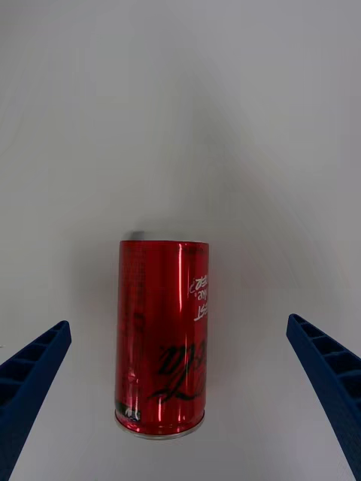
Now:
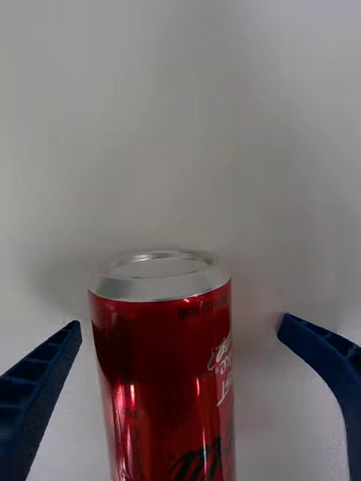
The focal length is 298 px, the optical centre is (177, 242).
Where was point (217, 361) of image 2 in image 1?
[196, 289]
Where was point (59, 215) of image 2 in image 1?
[100, 211]
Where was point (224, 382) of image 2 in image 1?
[200, 307]
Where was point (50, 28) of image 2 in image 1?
[114, 102]
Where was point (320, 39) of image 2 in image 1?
[269, 119]
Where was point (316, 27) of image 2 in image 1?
[267, 113]
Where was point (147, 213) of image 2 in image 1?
[159, 212]
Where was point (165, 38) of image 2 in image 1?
[181, 112]
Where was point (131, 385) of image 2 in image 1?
[141, 295]
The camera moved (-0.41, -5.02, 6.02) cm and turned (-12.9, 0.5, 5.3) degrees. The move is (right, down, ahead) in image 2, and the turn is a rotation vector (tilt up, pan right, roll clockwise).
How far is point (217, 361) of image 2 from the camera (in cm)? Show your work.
Match in image 1: (196, 289)
Lens distortion: small
Without the rotation = (196, 289) rotated by (12.9, -0.5, -5.3) degrees = (194, 220)
Parallax in y = 220 - 361 = -141 px
Pixels from centre = 220 - 242 = -22 px
Depth = (focal length * move down - pixels from centre * move ahead) / parallax = (298 * (-5.02) - (-22) * 6.02) / (-141) = (-1495.96 - (-132.44)) / (-141) = -1363.52 / (-141) = 9.7 cm
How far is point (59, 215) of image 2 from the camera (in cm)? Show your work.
Match in image 1: (100, 211)
Lens distortion: small
Without the rotation = (100, 211) rotated by (12.9, -0.5, -5.3) degrees = (88, 148)
Parallax in y = 148 - 215 = -67 px
Pixels from centre = 148 - 242 = -94 px
Depth = (focal length * move down - pixels from centre * move ahead) / parallax = (298 * (-5.02) - (-94) * 6.02) / (-67) = (-1495.96 - (-565.88)) / (-67) = -930.08 / (-67) = 13.9 cm
